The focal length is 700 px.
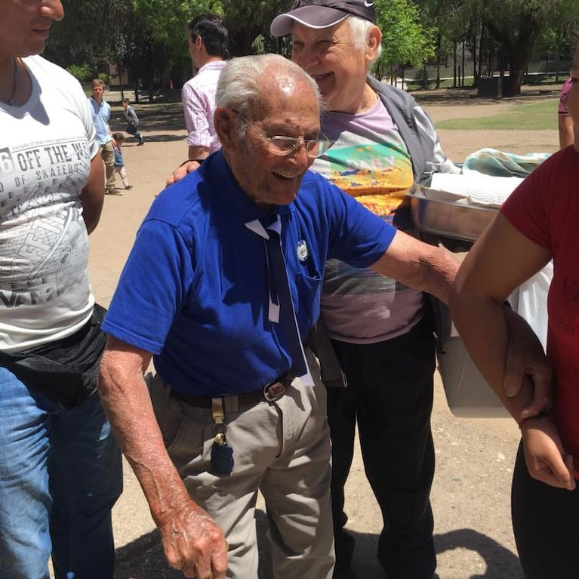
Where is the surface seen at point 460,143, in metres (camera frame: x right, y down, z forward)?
(3.75, -3.22, 15.34)

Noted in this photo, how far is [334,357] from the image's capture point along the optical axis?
7.76 feet

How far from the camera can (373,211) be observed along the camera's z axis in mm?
2398

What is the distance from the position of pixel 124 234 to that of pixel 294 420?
704 centimetres

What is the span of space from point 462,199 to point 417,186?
0.16 meters

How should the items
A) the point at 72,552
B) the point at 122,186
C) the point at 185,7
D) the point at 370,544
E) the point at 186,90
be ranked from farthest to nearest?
the point at 185,7 > the point at 122,186 > the point at 186,90 > the point at 370,544 > the point at 72,552

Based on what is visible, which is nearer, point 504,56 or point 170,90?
point 504,56

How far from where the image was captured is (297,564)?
2160mm

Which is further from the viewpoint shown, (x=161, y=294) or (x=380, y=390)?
(x=380, y=390)

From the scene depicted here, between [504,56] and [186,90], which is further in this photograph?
[504,56]

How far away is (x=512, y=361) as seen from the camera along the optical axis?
1683mm

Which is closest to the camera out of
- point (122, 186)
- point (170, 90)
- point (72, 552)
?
point (72, 552)

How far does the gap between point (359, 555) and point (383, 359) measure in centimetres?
102

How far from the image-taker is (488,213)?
2225mm

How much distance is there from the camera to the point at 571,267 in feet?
4.89

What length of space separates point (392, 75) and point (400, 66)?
1049cm

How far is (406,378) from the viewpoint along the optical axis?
2.53 metres

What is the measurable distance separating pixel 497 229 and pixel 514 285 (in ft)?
0.49

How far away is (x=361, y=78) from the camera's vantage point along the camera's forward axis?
242cm

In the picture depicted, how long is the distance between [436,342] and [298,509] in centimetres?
83

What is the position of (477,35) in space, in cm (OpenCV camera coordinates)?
(1036, -1403, 3850)

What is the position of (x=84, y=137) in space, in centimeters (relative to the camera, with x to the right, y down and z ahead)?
(-65, -48, 220)

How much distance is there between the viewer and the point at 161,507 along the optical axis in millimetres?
1600
